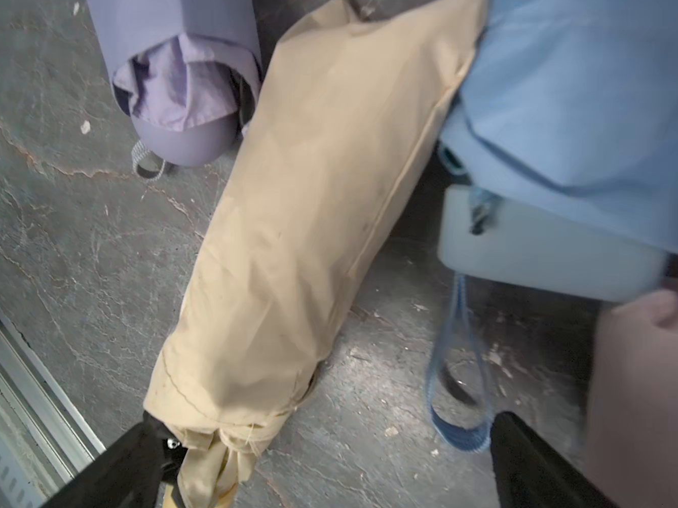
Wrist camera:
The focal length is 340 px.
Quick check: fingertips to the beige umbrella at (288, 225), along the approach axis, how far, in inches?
~1.2 inches
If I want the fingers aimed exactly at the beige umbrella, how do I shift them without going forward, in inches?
Left by 0.4 inches / up by 2.0 inches
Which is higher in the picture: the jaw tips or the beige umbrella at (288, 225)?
The beige umbrella at (288, 225)
